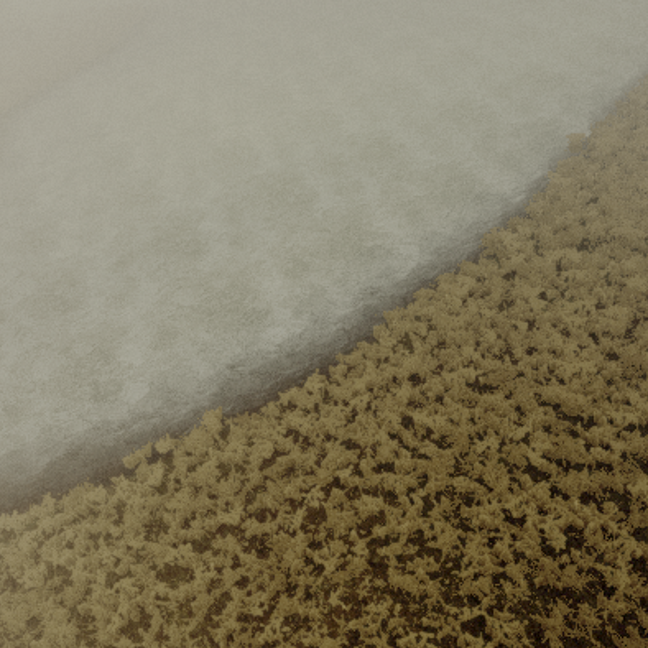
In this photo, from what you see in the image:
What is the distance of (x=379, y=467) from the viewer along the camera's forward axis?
1258 centimetres

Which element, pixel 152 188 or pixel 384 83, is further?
pixel 384 83

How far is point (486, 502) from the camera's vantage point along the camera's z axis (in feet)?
37.9

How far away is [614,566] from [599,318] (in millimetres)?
6435

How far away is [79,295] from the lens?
18.9m

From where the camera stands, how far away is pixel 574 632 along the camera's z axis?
9732 mm

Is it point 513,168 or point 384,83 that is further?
point 384,83

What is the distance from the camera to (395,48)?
114 ft

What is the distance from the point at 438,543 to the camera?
10960mm

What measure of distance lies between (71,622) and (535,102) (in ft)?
89.3

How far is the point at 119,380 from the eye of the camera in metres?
15.6

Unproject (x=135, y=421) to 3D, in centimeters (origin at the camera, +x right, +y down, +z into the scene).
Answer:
(-528, 269, 1430)

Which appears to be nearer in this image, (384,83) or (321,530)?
(321,530)

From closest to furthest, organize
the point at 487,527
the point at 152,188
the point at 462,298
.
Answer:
the point at 487,527 → the point at 462,298 → the point at 152,188

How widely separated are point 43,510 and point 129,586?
3.15 meters

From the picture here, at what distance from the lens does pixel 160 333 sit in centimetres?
1703

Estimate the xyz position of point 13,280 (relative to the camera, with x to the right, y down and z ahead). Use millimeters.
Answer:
(-12545, -1780, 19976)

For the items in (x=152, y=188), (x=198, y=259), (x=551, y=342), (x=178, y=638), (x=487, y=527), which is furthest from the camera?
(x=152, y=188)

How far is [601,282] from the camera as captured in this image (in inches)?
626

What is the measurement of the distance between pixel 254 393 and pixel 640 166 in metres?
15.8

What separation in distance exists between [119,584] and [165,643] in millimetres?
1443

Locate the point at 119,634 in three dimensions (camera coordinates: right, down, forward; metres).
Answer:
(-4.13, 6.18, 10.46)
